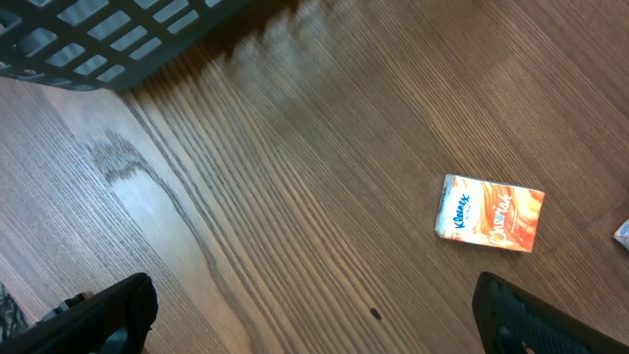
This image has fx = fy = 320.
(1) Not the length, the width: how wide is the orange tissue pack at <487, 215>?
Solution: 4.9 centimeters or so.
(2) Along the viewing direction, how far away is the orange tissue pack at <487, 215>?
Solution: Approximately 25.3 centimeters.
